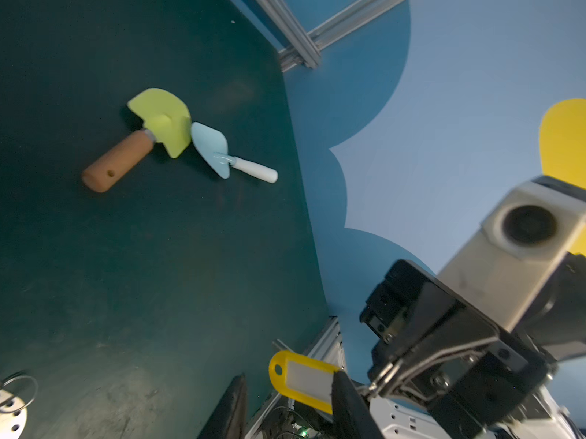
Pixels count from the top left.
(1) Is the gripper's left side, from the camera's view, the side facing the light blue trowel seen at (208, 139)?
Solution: yes
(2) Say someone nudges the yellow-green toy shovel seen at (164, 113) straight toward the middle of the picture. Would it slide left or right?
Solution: right
